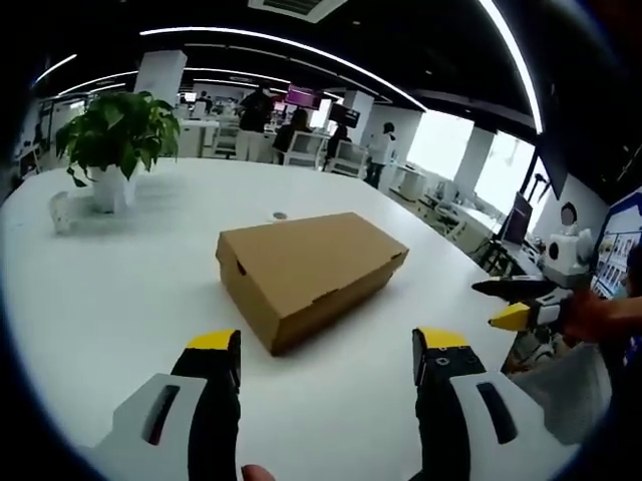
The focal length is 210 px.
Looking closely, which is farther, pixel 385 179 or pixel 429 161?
pixel 429 161

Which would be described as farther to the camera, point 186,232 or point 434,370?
point 186,232

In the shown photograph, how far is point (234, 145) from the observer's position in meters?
2.63

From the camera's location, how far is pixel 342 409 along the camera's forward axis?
184mm

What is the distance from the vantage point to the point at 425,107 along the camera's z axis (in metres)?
4.60

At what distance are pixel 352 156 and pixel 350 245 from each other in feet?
10.32

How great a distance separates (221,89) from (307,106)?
3.92m

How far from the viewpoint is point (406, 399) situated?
206 millimetres

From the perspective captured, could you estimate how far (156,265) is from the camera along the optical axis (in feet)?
0.88

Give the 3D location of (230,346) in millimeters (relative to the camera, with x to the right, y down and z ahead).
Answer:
(-48, 52, 86)

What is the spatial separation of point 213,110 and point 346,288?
6247mm

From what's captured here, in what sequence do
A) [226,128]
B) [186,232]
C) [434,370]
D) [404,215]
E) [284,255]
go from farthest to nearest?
[226,128]
[404,215]
[186,232]
[284,255]
[434,370]

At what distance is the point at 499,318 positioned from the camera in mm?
153

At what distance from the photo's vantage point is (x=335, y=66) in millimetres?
4077

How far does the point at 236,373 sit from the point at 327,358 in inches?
7.62

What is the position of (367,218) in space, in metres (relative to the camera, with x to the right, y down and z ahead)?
(0.135, -0.068, 0.721)

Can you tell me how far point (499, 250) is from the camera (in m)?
0.69

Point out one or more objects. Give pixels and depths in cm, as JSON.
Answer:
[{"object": "shoe box", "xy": [309, 273], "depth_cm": 24.8}]
